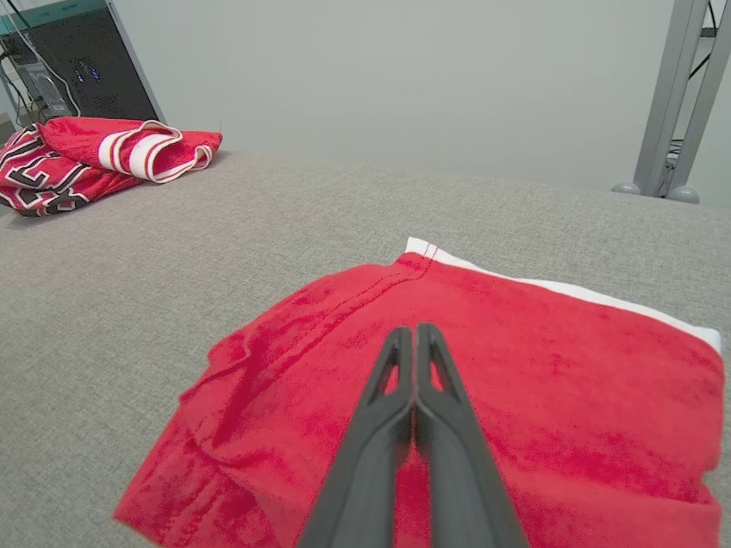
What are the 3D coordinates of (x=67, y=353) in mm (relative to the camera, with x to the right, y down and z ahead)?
(-167, 45, 254)

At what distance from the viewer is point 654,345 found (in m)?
0.140

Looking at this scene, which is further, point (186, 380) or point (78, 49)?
point (78, 49)

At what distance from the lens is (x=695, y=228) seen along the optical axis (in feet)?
0.877

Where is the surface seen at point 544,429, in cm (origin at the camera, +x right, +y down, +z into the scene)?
(5.0, 4.4, 11.6)

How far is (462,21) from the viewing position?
54.1cm

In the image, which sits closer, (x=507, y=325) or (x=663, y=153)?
(x=507, y=325)

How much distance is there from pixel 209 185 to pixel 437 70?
1.215ft

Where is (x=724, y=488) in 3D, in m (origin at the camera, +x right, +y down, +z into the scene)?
(0.126, 0.076, 0.138)

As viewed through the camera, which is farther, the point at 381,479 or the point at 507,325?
the point at 507,325

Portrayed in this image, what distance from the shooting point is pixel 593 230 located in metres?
0.277

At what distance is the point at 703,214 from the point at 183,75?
3.052 feet

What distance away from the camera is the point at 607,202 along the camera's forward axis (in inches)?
12.38

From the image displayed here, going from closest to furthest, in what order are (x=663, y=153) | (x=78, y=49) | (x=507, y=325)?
(x=507, y=325)
(x=663, y=153)
(x=78, y=49)

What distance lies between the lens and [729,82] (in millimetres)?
431

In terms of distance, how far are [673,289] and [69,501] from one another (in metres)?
0.305

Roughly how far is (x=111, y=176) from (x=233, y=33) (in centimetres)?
45.0

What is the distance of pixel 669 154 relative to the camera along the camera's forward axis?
0.510 meters

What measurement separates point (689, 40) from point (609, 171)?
174 millimetres

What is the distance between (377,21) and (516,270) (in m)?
0.512

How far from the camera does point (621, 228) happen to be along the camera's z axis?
0.905ft

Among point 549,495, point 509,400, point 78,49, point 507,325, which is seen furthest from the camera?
point 78,49

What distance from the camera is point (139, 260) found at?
0.321 metres
